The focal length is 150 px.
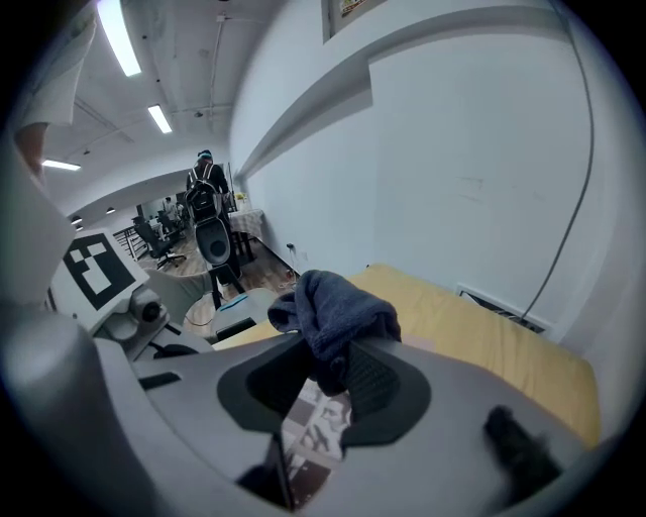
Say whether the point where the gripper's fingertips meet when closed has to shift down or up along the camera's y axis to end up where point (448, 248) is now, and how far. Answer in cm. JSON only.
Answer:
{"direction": "up", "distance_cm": 7.9}

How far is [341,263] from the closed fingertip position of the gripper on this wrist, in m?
0.870

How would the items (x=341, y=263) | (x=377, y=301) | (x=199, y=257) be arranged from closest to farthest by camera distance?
(x=377, y=301) → (x=341, y=263) → (x=199, y=257)

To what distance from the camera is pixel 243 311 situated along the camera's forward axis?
2.181 ft

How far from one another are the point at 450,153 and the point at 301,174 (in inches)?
38.82

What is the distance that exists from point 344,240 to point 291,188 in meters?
0.743

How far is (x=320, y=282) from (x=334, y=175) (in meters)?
0.823

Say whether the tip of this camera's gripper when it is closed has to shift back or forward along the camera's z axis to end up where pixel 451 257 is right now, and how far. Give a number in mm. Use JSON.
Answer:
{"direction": "forward", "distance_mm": 263}

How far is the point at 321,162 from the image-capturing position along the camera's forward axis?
2.745 feet

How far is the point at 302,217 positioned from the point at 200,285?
0.871m

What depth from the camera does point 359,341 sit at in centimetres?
8.7

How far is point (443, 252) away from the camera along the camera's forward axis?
1.269 feet

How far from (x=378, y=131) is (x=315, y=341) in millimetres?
614

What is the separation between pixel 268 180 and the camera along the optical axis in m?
1.624

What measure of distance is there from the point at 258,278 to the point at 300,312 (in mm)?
1929

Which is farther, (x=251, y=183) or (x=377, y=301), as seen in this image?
(x=251, y=183)

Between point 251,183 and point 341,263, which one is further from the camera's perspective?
point 251,183

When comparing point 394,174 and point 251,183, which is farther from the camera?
point 251,183

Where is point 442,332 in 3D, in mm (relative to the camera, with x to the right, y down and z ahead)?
(189, 122, 197)

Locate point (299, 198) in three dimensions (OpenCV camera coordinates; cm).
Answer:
(-21.8, -48.0, 117.4)

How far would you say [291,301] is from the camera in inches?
4.86

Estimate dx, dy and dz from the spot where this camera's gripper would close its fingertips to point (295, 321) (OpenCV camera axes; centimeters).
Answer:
(-1.7, -0.3, 0.6)

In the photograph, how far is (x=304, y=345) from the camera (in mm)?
92

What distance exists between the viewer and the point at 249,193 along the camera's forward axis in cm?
265.9

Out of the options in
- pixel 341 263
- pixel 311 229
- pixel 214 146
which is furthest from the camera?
pixel 214 146

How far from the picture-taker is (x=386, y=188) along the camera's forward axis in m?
0.482

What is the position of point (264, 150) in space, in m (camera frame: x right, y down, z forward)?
(-0.705, -1.231, 1.474)
